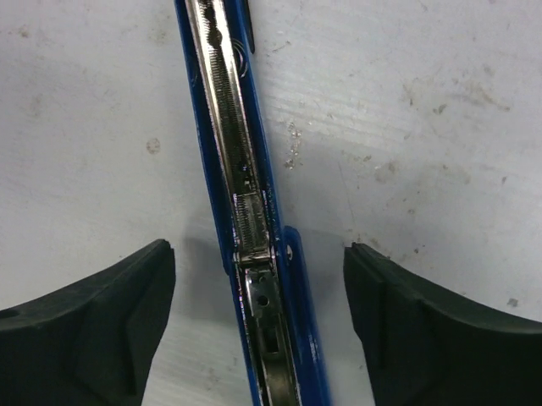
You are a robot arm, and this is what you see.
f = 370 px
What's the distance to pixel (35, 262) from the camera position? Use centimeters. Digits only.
17.3
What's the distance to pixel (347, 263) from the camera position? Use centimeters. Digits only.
14.8
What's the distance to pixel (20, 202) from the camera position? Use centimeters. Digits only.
17.0
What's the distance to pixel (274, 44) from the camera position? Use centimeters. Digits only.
15.1
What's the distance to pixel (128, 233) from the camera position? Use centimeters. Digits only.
16.7
